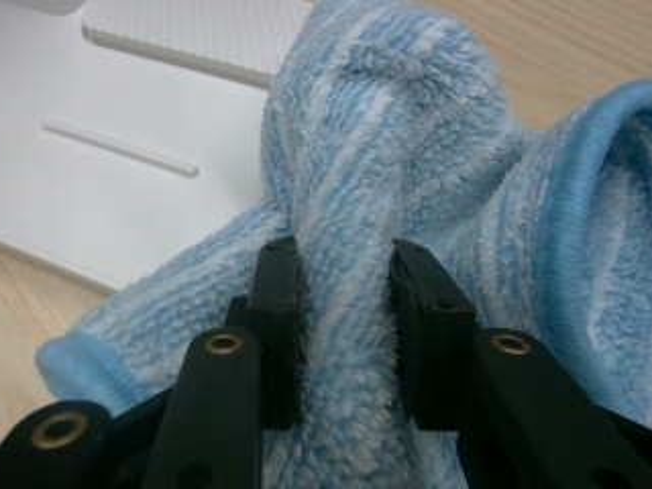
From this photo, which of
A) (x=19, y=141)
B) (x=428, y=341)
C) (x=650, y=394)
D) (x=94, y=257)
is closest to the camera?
(x=428, y=341)

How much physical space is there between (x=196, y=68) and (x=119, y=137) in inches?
1.66

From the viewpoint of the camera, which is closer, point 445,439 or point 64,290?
point 445,439

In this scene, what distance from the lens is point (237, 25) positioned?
0.571 ft

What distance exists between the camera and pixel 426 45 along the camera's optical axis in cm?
8.8

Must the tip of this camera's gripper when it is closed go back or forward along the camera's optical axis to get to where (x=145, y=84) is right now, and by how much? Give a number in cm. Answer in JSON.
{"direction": "forward", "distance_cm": 5.2}

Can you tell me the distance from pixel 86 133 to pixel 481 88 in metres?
0.131

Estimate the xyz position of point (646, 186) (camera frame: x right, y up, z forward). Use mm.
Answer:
(73, 13, 104)

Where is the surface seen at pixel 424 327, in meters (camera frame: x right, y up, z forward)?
(0.015, -0.013, 0.069)

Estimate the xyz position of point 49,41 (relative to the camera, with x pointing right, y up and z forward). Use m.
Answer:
(-0.114, 0.084, 0.175)

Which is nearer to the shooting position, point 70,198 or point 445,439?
point 445,439

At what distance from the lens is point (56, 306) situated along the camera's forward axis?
0.120 metres

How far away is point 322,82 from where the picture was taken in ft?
0.296

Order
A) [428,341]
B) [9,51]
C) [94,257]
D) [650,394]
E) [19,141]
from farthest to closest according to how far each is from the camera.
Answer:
[9,51], [19,141], [94,257], [650,394], [428,341]

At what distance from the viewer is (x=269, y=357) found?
6.9 centimetres

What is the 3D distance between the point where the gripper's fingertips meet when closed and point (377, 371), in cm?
3.9

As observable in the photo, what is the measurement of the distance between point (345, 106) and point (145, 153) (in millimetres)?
88

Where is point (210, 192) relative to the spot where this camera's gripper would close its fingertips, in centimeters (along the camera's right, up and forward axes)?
(-4.0, 2.3, 2.8)

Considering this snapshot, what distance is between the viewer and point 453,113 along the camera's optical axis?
9.3 cm

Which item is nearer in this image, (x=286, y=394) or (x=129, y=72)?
(x=286, y=394)

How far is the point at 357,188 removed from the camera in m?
0.087

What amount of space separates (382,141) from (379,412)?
0.165 ft

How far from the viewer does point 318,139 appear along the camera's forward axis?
90 mm

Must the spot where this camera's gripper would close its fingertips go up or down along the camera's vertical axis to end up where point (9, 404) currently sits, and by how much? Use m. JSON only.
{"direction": "down", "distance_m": 0.035}

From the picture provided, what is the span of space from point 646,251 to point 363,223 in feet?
0.224

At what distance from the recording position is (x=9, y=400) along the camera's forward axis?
10.8cm

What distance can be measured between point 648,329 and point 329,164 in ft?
0.270
